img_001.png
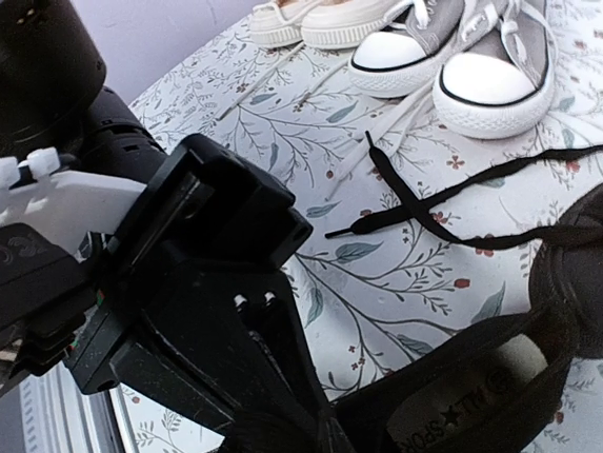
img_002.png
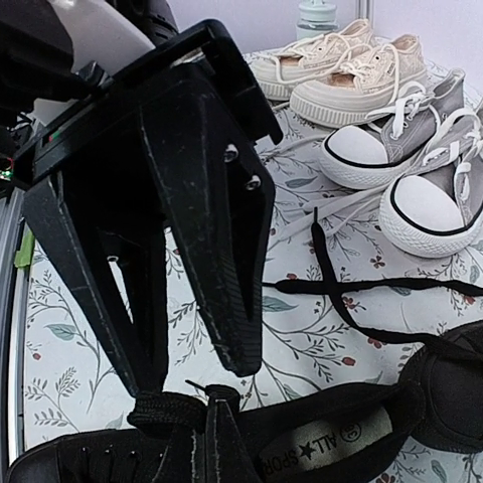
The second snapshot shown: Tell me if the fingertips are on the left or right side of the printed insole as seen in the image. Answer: Left.
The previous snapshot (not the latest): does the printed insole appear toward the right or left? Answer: Right.
